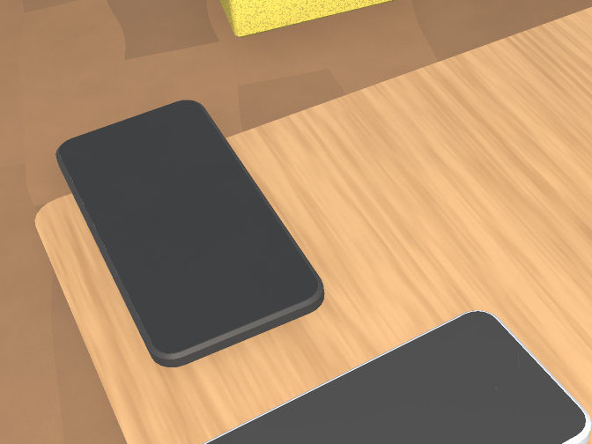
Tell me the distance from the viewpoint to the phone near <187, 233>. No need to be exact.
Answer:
around 50 centimetres
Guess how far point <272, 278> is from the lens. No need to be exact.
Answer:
around 48 centimetres
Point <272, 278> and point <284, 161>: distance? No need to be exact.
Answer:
around 8 centimetres
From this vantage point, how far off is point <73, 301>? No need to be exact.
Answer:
around 49 centimetres
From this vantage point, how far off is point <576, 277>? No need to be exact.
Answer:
around 47 centimetres
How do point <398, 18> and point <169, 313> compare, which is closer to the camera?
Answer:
point <169, 313>
